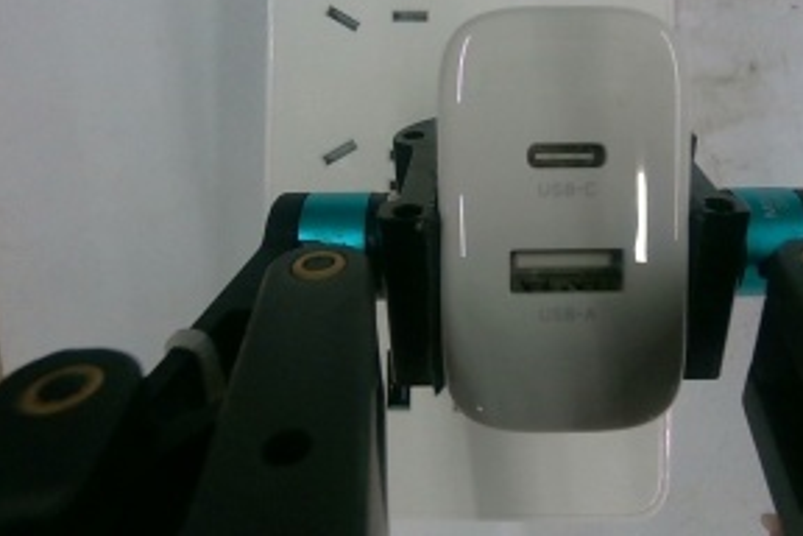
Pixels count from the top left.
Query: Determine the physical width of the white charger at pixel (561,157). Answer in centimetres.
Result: I'd say 3.4 centimetres.
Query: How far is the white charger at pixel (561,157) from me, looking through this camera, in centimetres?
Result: Looks like 8.5 centimetres.
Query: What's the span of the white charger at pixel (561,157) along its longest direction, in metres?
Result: I'd put the white charger at pixel (561,157) at 0.060 metres.
